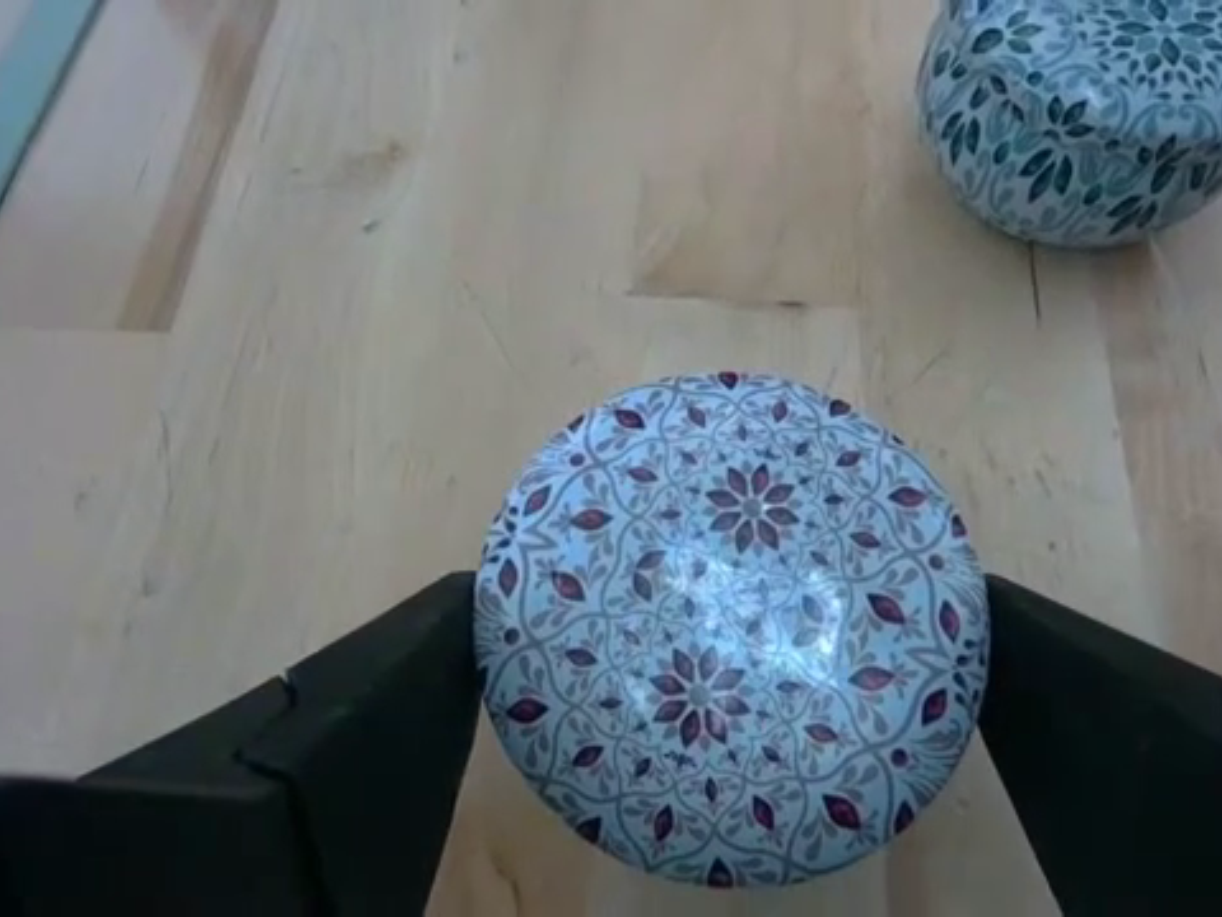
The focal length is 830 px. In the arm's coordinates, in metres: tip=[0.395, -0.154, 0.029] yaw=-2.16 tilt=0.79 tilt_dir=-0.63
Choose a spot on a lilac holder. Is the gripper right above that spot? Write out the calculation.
Lilac holder: pixel (726, 625)
Spot straight below the gripper: (726, 609)
Gap right in the image ≈ -0.002 m
Gap up in the image ≈ -0.005 m
Image right, in the arm's axes = (cos(yaw), sin(yaw)) = (cos(-2.16), sin(-2.16)) = (-0.556, -0.831)
Image up, in the arm's axes = (-sin(yaw), cos(yaw)) = (0.831, -0.556)
Move = gap right × image right + gap up × image up = -0.002 × (-0.556, -0.831) + (-0.005) × (0.831, -0.556) = (-0.003, 0.004) m
Goal = tip + move = (0.395, -0.154) + (-0.003, 0.004) = (0.392, -0.150) m
Length of the move = √((-0.003)² + 0.004²) = 0.005 m
Lined up (within 0.02 m)? 0.005 < 0.02, so yes
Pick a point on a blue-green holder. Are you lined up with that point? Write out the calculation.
Blue-green holder: pixel (1116, 103)
Spot straight below the gripper: (726, 609)
Gap right in the image ≈ 0.061 m
Gap up in the image ≈ 0.076 m
Image right, in the arm's axes = (cos(yaw), sin(yaw)) = (cos(-2.16), sin(-2.16)) = (-0.556, -0.831)
Image up, in the arm's axes = (-sin(yaw), cos(yaw)) = (0.831, -0.556)
Move = gap right × image right + gap up × image up = 0.061 × (-0.556, -0.831) + 0.076 × (0.831, -0.556) = (0.029, -0.093) m
Goal = tip + move = (0.395, -0.154) + (0.029, -0.093) = (0.424, -0.247) m
Length of the move = √(0.029² + (-0.093)²) = 0.097 m
Lined up (within 0.02 m)? 0.097 ≥ 0.02, so no
